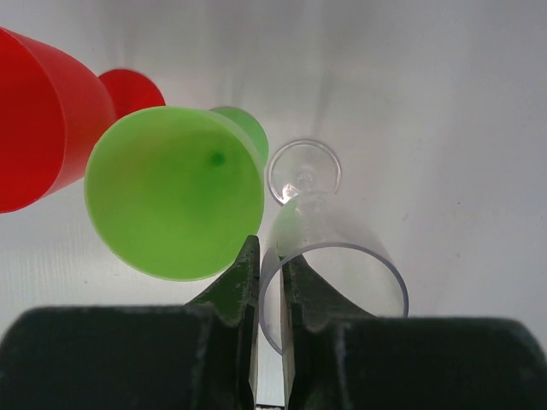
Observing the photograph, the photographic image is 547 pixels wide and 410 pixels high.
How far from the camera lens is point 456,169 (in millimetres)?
316

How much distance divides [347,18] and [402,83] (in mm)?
74

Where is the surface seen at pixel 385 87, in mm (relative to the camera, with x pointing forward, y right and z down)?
(296, 97, -104)

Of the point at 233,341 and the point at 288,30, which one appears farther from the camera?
the point at 288,30

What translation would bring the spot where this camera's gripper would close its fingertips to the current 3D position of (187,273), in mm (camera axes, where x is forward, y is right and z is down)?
(16, -42, 17)

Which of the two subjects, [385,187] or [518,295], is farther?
[518,295]

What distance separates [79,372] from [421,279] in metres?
0.367

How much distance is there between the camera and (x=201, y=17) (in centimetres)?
28.0

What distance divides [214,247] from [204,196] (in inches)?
2.40

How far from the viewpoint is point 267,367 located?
0.382 m

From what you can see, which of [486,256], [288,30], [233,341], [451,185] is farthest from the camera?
[486,256]

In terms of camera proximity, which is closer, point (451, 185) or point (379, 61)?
point (379, 61)

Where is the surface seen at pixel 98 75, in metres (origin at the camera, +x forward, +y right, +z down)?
(0.294, -0.158, -0.115)

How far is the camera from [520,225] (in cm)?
33.2

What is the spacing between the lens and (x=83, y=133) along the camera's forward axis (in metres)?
0.156

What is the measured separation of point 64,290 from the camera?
0.355m

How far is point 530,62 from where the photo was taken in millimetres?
289

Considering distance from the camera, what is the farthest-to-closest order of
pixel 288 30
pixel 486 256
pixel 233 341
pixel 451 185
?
pixel 486 256 → pixel 451 185 → pixel 288 30 → pixel 233 341

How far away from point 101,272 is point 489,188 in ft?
1.315

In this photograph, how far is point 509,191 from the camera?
322 millimetres

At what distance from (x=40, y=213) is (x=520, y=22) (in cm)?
47.4

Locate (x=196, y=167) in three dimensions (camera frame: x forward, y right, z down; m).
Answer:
(0.236, -0.057, -0.026)

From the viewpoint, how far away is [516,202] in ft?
1.065

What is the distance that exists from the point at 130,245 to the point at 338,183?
8.10 inches

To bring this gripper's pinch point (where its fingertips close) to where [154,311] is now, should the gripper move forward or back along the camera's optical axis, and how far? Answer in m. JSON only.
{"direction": "back", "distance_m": 0.115}

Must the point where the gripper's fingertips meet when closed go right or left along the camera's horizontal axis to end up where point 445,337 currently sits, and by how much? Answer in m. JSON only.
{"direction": "right", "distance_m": 0.018}

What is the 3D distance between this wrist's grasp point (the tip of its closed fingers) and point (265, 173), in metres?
0.175
